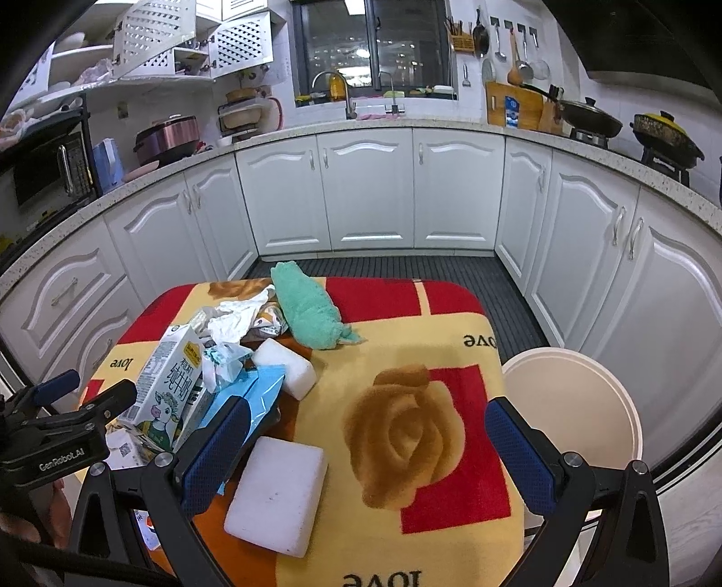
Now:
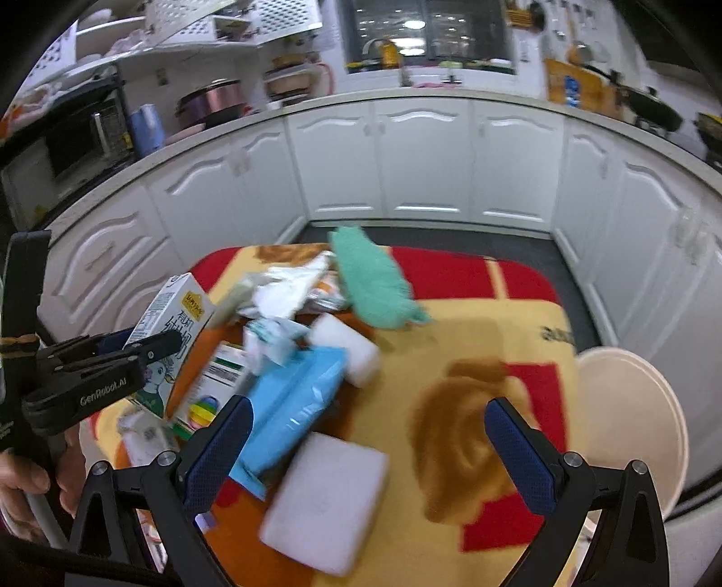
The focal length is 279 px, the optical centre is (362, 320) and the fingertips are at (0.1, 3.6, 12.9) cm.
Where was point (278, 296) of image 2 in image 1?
[228, 326]
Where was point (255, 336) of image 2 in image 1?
[210, 360]
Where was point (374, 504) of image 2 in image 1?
[317, 493]
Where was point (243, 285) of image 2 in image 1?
[199, 318]
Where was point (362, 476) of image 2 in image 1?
[304, 468]
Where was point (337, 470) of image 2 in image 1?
[284, 466]
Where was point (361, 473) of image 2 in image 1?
[304, 468]
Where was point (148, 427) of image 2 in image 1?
[125, 443]
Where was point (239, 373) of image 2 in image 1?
[198, 393]
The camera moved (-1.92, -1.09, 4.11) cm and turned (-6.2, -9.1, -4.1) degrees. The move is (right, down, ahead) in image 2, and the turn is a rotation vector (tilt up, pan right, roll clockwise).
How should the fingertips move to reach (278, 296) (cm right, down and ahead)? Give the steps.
Same point in image 1: (228, 326)
Lens distortion: small
Corrected for the turn = (228, 326) rotated by (6.2, 9.1, 4.1) degrees = (280, 289)
Shift in y = 289 - 296 = -7 px, too small to triangulate
Depth: about 25.0 cm
Right of the camera: about -7.8 cm
Down from the camera: about -2.2 cm
Offset = (right, down, depth) - fingertips = (-7.8, -2.2, 25.0) - (0.1, 3.6, 12.9) = (-7.9, -5.8, 12.1) cm
Would closing now pinch that exact spot? no
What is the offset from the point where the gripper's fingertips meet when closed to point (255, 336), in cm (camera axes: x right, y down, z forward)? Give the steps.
Same point in image 1: (210, 360)
Lens distortion: too large to triangulate
Depth: about 20.7 cm
Right of the camera: about -8.4 cm
Down from the camera: about 1.3 cm
Offset = (right, down, depth) - fingertips = (-8.4, 1.3, 20.7) - (0.1, 3.6, 12.9) = (-8.5, -2.3, 7.8) cm
Would closing now pinch that exact spot? no
